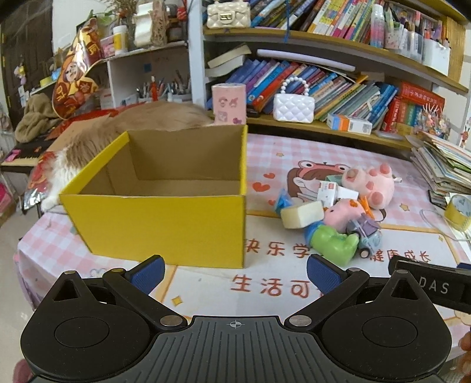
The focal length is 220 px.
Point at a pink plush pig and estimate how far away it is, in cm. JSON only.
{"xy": [372, 183], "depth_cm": 34.5}
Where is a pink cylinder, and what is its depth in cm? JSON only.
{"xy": [229, 102], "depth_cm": 51.8}
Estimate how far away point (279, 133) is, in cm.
70.1
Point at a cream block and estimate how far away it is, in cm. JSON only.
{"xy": [302, 214], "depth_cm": 29.6}
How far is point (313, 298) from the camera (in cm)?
24.5
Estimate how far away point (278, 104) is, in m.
0.61
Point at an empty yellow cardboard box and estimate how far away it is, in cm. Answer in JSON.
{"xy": [165, 224], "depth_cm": 23.8}
